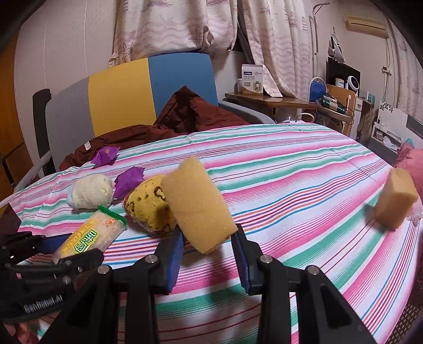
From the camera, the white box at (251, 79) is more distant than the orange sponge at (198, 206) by 829 mm.
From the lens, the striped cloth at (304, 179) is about 228 mm away.
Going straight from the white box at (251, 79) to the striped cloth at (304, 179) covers 1030 mm.
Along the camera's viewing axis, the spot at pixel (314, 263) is 117 mm out.
